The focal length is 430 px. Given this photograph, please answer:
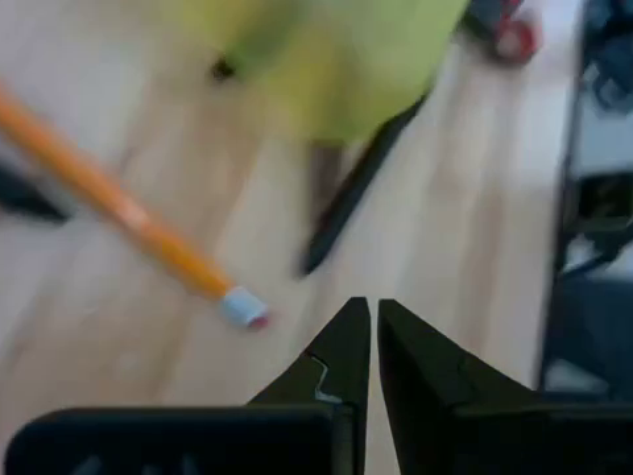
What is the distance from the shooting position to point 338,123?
18.0 cm

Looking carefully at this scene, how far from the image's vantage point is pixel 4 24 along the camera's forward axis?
0.118m

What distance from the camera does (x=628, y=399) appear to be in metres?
0.264

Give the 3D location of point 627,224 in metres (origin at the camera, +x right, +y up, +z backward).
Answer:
(0.206, 0.008, -0.272)

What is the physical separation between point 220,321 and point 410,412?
0.291 feet

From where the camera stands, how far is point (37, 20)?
0.122 metres

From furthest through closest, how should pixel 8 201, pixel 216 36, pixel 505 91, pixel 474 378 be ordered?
pixel 505 91
pixel 216 36
pixel 8 201
pixel 474 378

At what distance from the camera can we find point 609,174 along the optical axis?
29.1cm

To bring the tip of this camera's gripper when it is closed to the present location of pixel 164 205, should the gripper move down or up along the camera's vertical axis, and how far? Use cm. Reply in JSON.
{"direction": "up", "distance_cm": 3.1}

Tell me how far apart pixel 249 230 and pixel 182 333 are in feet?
0.139

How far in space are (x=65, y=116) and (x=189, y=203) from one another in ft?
0.139

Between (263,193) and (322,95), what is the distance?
0.049 m

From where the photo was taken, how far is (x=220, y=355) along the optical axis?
146 mm

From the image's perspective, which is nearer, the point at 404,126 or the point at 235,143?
the point at 235,143

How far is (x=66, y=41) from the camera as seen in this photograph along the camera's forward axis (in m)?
0.127

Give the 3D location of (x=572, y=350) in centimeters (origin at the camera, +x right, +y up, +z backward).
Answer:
(18.0, -7.9, -28.9)

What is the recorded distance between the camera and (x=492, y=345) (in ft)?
0.807

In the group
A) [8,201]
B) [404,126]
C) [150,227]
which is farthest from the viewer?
[404,126]

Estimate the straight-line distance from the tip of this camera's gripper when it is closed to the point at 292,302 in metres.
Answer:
0.062

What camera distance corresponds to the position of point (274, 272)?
0.162m

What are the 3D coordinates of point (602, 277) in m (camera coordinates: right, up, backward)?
(0.207, -0.029, -0.299)

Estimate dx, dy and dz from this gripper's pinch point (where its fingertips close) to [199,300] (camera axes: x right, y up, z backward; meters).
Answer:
(-0.054, -0.001, -0.035)

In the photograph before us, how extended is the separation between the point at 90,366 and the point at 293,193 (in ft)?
0.296

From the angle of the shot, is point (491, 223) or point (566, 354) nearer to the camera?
point (491, 223)

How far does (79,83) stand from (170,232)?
5.0 cm

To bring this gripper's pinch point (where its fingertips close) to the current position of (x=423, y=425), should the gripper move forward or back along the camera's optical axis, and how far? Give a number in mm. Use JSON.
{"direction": "back", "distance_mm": 42}

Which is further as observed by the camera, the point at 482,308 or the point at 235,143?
the point at 482,308
